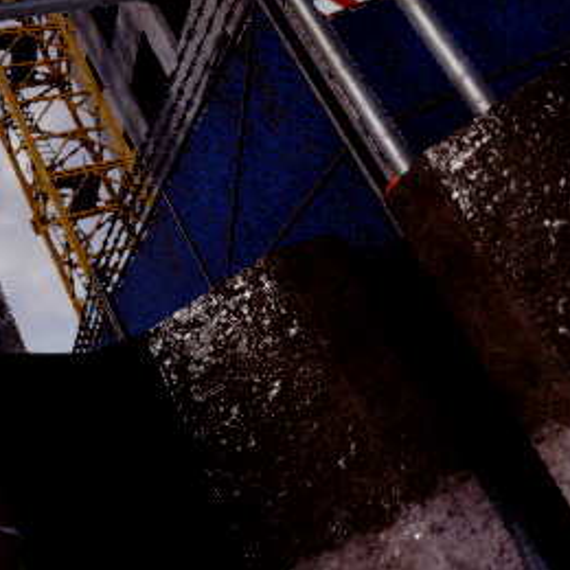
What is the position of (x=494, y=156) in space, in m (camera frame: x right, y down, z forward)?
(0.25, -0.15, 0.83)

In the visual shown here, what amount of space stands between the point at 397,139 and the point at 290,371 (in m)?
0.78

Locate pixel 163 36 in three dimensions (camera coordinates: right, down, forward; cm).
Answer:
(-391, -805, 2248)

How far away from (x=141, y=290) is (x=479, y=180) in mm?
5858

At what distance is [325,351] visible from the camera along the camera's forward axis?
0.88 metres

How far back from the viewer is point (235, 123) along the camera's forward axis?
4.64 metres

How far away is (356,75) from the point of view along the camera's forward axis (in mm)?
1552

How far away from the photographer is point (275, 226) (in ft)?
15.0

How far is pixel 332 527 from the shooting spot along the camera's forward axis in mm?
848

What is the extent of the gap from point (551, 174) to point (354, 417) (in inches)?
14.5

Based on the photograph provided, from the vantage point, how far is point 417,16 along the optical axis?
139 cm

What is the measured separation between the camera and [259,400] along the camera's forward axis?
2.95ft

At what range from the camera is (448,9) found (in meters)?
4.07

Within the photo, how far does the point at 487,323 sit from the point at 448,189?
169 mm

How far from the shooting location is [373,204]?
3.79m

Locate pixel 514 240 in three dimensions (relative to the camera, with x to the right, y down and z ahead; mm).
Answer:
(266, -53, 816)
